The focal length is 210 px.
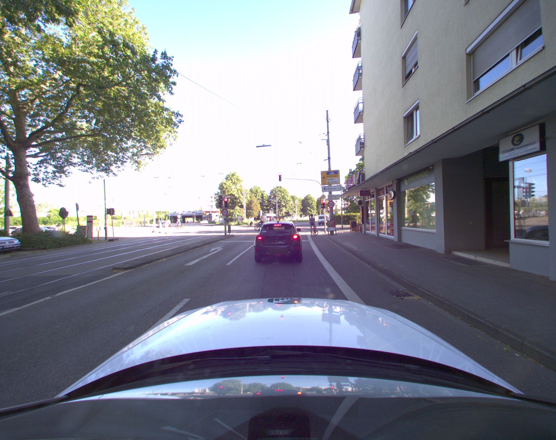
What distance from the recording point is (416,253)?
7.20 meters

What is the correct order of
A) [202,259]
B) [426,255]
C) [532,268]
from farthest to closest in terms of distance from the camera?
[202,259], [426,255], [532,268]

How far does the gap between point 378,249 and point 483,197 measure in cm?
383

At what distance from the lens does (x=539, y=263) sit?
4.31 metres

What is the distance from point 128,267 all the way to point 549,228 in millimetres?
10275

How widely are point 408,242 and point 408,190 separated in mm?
2646

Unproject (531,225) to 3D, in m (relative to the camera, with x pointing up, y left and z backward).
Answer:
(-0.13, -5.32, -4.44)

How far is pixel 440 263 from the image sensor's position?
5.71 m

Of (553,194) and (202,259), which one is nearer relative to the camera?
(553,194)

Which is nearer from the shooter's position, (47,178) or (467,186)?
(467,186)

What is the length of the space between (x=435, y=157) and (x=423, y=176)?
1671 mm

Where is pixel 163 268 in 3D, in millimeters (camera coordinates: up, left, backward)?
(-1554, 3714, -6553)

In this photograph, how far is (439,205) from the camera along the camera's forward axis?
7.23m

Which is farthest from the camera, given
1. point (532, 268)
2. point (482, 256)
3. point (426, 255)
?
point (426, 255)

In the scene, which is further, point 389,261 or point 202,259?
point 202,259

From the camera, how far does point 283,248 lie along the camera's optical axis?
23.0 feet

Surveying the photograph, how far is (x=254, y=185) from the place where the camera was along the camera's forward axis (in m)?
77.2

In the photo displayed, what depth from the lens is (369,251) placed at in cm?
820

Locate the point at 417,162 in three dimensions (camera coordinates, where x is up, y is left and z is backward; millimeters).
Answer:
(1996, -4928, -7539)

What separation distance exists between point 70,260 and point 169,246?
4.36m

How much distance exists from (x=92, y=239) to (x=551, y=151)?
25.2 metres

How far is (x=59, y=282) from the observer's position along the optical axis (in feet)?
17.1

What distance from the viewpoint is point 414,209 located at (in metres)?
10.3
